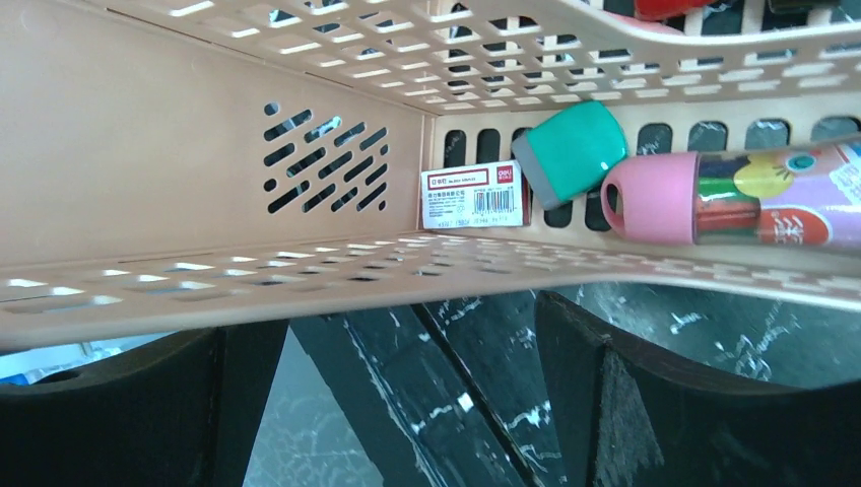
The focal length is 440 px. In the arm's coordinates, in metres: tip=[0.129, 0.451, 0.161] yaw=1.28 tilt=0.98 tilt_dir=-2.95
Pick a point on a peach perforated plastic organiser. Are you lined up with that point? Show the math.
Peach perforated plastic organiser: pixel (225, 127)
Where the gripper would land if lowered vertically: (548, 267)
Offset right in the picture ~ -0.105 m
Offset up in the picture ~ 0.071 m
Picture right, in the arm's axes = (cos(yaw), sin(yaw)) = (cos(1.28), sin(1.28)) = (0.287, 0.958)
Picture up, in the arm's axes = (-sin(yaw), cos(yaw)) = (-0.958, 0.287)
Move = offset right * picture right + offset up * picture up = -0.105 * (0.287, 0.958) + 0.071 * (-0.958, 0.287) = (-0.098, -0.080) m
New position = tip + move = (0.129, 0.451) + (-0.098, -0.080) = (0.031, 0.371) m
Distance to move = sqrt((-0.098)**2 + (-0.080)**2) = 0.127 m
Lined up (within 0.02 m)? 0.127 >= 0.02, so no
